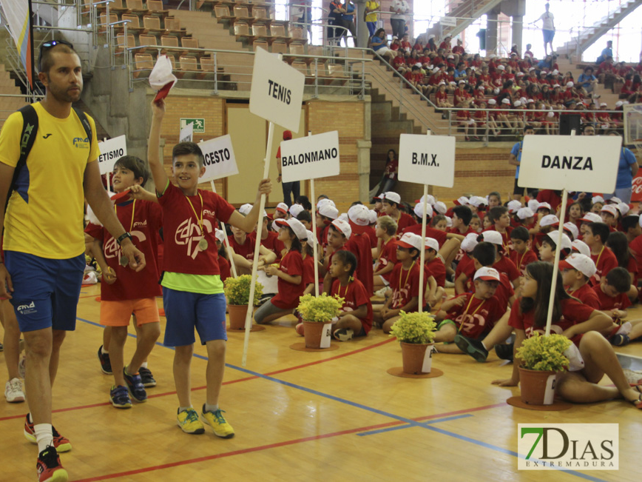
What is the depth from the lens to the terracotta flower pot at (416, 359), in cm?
604.3
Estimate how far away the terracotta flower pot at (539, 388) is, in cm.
510.5
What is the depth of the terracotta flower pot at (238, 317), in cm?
784.4
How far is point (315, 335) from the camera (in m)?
6.988
